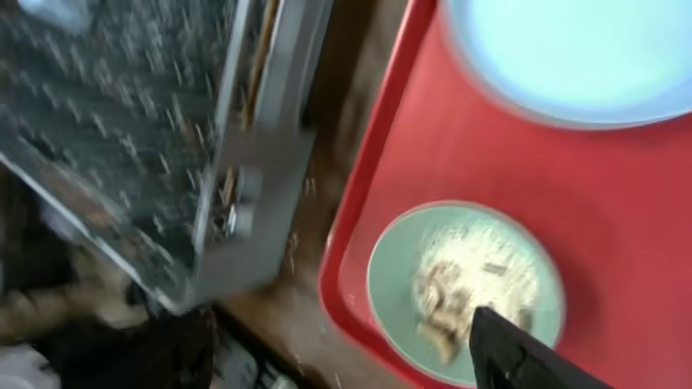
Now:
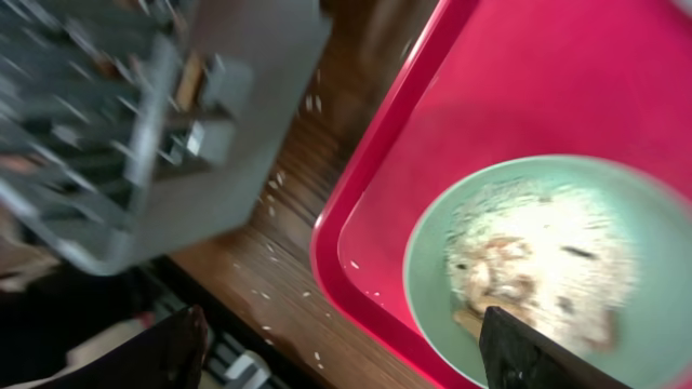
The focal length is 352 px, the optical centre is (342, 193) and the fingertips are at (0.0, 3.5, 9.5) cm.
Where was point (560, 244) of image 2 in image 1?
[480, 265]
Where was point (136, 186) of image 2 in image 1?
[196, 252]
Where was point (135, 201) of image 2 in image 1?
[196, 261]
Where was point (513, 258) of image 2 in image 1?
[452, 276]
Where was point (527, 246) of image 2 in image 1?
[459, 266]
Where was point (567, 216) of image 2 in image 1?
[480, 244]
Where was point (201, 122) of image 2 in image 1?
[235, 205]
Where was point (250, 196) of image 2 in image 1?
[275, 255]
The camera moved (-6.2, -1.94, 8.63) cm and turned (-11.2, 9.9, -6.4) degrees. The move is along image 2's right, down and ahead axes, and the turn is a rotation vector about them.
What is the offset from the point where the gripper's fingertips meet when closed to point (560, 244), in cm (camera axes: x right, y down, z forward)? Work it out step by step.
Match in image 1: (480, 265)
Lens distortion: small
With the camera's turn undone = (480, 265) rotated by (11.2, -9.9, 6.4) degrees = (407, 204)
Parallax in x = 407 - 560 = -153 px
Pixels from centre = 407 - 342 = 65 px
Depth = (focal length · move right - pixels from centre · move ahead) / parallax = (352 · (-6.2) - 65 · 8.63) / (-153) = (-2182.4 - 560.95) / (-153) = -2743.35 / (-153) = 17.9 cm
Right of the camera = (x - centre x) · depth / focal length = (560 - 342) · 17.9 / 352 = 11.1 cm
Down from the camera = (y - centre y) · depth / focal length = (244 - 193) · 17.9 / 352 = 2.6 cm
From the fingertips = (right, down, depth) - fingertips = (11.1, 2.6, 17.9) - (0.0, 3.5, 9.5) = (11.1, -0.9, 8.4) cm
Between the fingers? no
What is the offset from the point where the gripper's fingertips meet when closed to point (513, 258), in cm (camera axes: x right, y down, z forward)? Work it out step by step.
Match in image 1: (452, 276)
Lens distortion: small
With the camera's turn undone = (452, 276) rotated by (11.2, -9.9, 6.4) degrees = (380, 212)
Parallax in x = 380 - 513 = -133 px
Pixels from centre = 380 - 342 = 38 px
Depth = (focal length · move right - pixels from centre · move ahead) / parallax = (352 · (-6.2) - 38 · 8.63) / (-133) = (-2182.4 - 327.94) / (-133) = -2510.34 / (-133) = 18.9 cm
Right of the camera = (x - centre x) · depth / focal length = (513 - 342) · 18.9 / 352 = 9.2 cm
Down from the camera = (y - centre y) · depth / focal length = (258 - 193) · 18.9 / 352 = 3.5 cm
From the fingertips = (right, down, depth) - fingertips = (9.2, 3.5, 18.9) - (0.0, 3.5, 9.5) = (9.2, 0.0, 9.4) cm
Between the fingers? no
